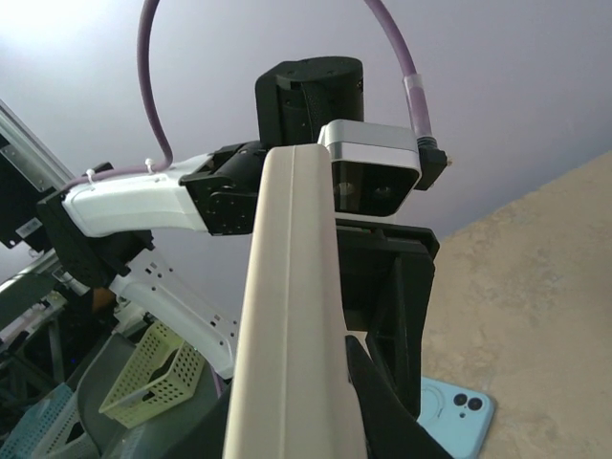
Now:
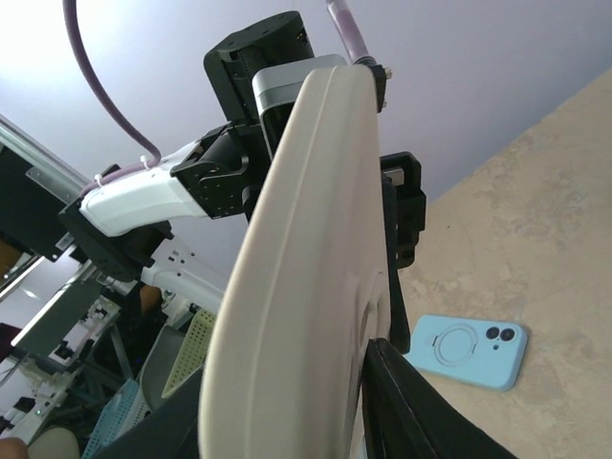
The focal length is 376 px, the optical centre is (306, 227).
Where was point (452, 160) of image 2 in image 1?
[437, 217]
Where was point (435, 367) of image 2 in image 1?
hidden
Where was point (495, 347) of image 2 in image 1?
[462, 415]
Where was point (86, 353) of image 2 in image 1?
[17, 346]
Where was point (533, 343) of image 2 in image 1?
[498, 417]
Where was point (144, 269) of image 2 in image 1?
[117, 277]
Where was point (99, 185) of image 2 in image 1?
[90, 180]
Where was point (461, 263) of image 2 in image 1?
[434, 321]
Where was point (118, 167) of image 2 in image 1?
[110, 166]
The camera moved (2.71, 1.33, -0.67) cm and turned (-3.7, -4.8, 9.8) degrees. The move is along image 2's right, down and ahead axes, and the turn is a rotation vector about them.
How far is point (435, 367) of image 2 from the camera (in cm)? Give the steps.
In image 1: hidden, so can't triangulate
Estimated depth ≈ 45.4 cm
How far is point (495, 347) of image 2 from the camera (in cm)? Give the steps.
In image 1: (462, 415)
Lens distortion: small
Without the rotation = (462, 415) rotated by (3.7, 4.8, -9.8) degrees = (524, 361)
Parallax in x = 524 - 495 = 29 px
Pixels from centre = 524 - 306 = 218 px
Depth = (focal length * move right - pixels from centre * move ahead) / parallax = (376 * 2.71 - 218 * (-0.67)) / 29 = (1018.96 - (-146.06)) / 29 = 1165.02 / 29 = 40.2 cm
